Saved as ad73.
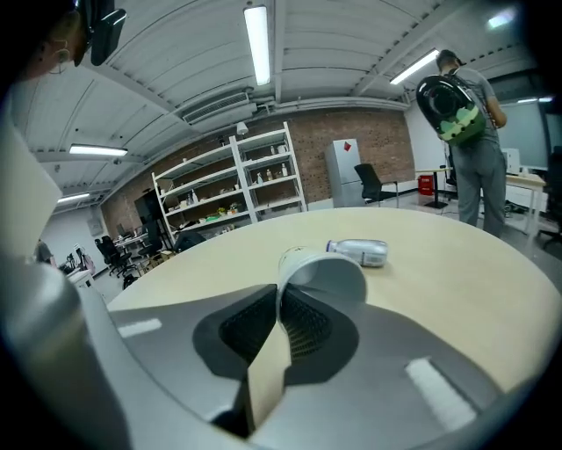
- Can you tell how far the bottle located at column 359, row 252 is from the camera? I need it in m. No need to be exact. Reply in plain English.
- The estimated depth of the bottle located at column 359, row 252 from the camera is 0.2 meters.
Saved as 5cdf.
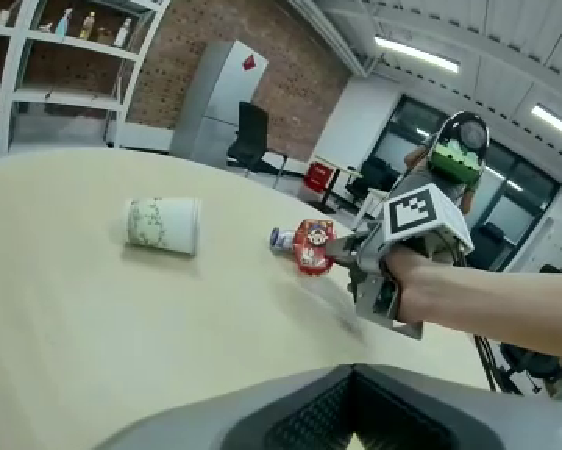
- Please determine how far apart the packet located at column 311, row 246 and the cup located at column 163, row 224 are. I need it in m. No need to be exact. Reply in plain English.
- As the crow flies, the packet located at column 311, row 246 to the cup located at column 163, row 224 is 0.2 meters.
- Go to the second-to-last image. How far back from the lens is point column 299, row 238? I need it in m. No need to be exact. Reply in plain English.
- The depth of point column 299, row 238 is 0.4 meters.
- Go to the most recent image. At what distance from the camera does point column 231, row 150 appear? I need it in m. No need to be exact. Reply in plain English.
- Seen from the camera, point column 231, row 150 lies at a depth of 2.6 meters.
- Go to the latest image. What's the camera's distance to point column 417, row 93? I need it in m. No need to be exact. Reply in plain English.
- From the lens, point column 417, row 93 is about 3.6 meters away.
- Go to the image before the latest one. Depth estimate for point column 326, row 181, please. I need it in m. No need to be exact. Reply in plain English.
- The distance between the lens and point column 326, row 181 is 2.9 meters.
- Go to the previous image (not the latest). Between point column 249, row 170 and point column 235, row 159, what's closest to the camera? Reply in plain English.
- In the comparison between point column 249, row 170 and point column 235, row 159, the closer to the camera is point column 235, row 159.
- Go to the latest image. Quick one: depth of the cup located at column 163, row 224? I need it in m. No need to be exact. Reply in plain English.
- The photo places the cup located at column 163, row 224 at a depth of 0.3 meters.
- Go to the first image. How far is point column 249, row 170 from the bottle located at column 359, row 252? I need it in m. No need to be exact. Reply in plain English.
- Straight-line distance, point column 249, row 170 to the bottle located at column 359, row 252: 2.9 meters.
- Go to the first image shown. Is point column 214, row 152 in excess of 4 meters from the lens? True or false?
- False
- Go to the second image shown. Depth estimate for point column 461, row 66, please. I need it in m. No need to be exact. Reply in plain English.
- Point column 461, row 66 sits 2.4 meters from the camera.
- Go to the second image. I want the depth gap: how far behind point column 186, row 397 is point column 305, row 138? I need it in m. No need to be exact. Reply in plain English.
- From the camera, point column 305, row 138 is more distant than point column 186, row 397 by 4.5 meters.
